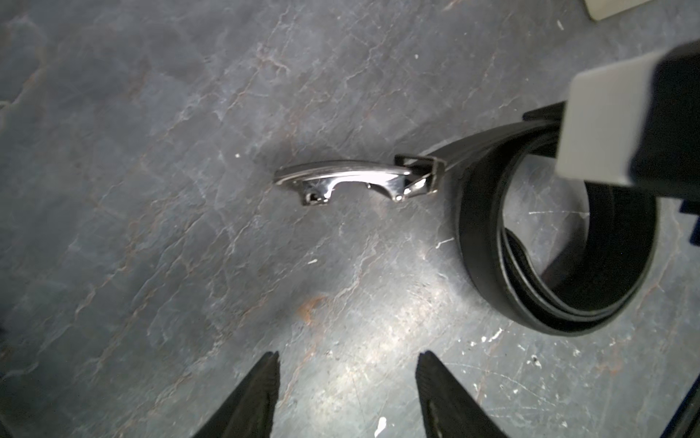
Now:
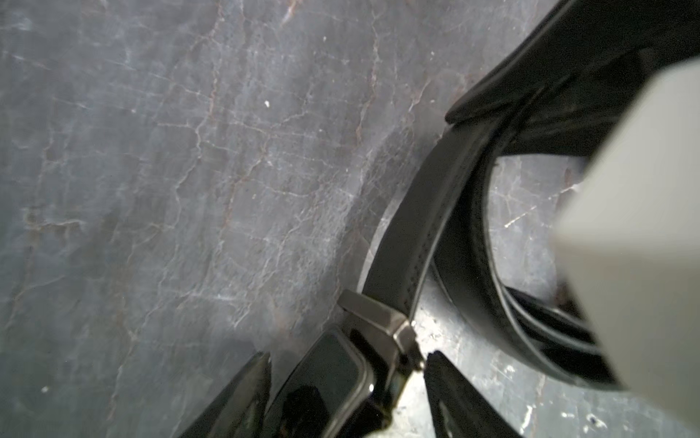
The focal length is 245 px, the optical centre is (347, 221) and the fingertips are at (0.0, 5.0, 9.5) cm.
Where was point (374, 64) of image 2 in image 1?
[489, 67]
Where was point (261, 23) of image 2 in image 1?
[431, 3]
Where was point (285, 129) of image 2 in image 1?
[421, 78]
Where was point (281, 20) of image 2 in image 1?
[443, 7]
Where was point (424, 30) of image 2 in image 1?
[527, 61]
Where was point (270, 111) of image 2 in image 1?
[416, 62]
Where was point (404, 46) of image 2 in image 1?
[511, 65]
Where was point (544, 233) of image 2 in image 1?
[551, 230]
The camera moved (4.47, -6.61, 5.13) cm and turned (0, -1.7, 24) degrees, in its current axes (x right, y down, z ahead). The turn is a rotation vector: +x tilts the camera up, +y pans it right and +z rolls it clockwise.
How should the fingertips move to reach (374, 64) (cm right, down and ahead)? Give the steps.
In image 1: (489, 67)
Lens distortion: small, but non-square pixels can throw off triangulation
Depth by eye ≈ 13.4 cm
Right of the camera ≈ 1.5 cm
Down from the camera ≈ -8.1 cm
Offset = (right, down, depth) - fingertips = (1.5, -8.1, 13.4) - (0.0, 5.0, 9.5) = (1.5, -13.1, 3.9) cm
Between the fingers? no
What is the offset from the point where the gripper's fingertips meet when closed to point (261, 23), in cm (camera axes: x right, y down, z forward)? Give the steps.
In image 1: (431, 3)
Lens distortion: small, but non-square pixels can throw off triangulation
Depth by eye ≈ 12.6 cm
Right of the camera ≈ -4.4 cm
Down from the camera ≈ -9.5 cm
Offset = (right, down, depth) - fingertips = (-4.4, -9.5, 12.6) - (0.0, 5.0, 9.5) = (-4.4, -14.5, 3.1) cm
Between the fingers? no
